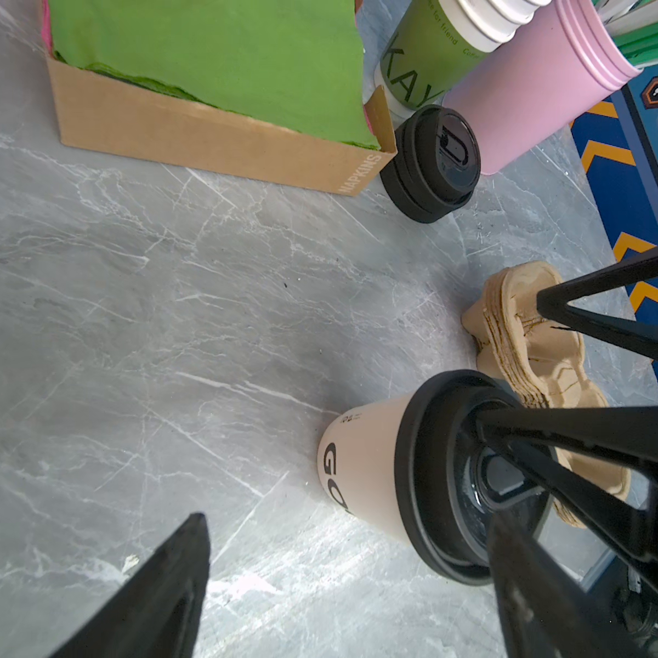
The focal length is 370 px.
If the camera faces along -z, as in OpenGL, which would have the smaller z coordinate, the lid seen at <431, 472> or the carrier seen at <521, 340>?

the carrier

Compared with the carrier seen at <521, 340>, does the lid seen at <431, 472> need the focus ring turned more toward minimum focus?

yes

